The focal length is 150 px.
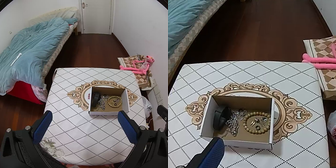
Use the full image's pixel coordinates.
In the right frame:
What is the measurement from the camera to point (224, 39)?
1477 mm

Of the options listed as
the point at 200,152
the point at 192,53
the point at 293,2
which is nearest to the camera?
the point at 200,152

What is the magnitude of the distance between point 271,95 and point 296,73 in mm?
127

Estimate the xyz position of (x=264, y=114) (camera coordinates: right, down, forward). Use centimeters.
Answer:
(3.5, 8.6, 40.7)

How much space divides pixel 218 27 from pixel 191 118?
57.63 inches

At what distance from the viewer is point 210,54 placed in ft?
4.429

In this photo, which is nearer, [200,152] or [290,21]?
[200,152]

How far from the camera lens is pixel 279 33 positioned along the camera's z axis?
143.1cm

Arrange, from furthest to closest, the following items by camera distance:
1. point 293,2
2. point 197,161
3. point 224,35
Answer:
1. point 293,2
2. point 224,35
3. point 197,161

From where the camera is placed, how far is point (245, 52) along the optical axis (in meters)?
1.303

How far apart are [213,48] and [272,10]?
0.993 meters

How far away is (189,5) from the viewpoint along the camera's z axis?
0.830 m

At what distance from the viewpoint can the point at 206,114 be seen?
36.5cm

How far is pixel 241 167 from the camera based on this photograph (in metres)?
0.332

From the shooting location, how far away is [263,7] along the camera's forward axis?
6.176 ft

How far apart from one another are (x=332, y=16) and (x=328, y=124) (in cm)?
108.8

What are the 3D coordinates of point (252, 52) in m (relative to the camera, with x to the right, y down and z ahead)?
(-0.002, -0.279, 1.285)

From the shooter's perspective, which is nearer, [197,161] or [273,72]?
[197,161]

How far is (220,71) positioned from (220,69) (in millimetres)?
14

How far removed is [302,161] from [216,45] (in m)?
1.359

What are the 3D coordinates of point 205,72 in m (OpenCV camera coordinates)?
(-0.189, -0.049, 0.561)

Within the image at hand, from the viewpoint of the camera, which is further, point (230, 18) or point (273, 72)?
point (230, 18)

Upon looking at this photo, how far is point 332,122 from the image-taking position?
2.234 ft
